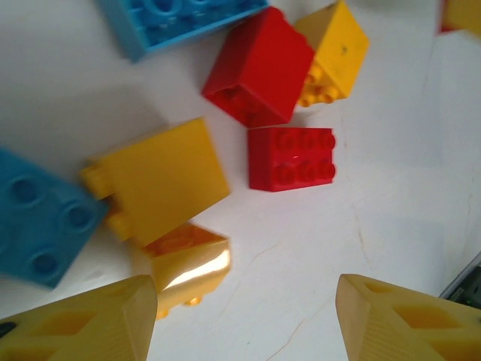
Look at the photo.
Would sliding the yellow brick at pixel <166, 178> a little leftward in the image bring it nearer to the blue lego at pixel <50, 217>?
Answer: Yes.
So that the arms' paths don't cross, which object should the left-hand arm in the image handle, the yellow brick at pixel <166, 178> or the blue lego at pixel <50, 217>?
Answer: The blue lego.
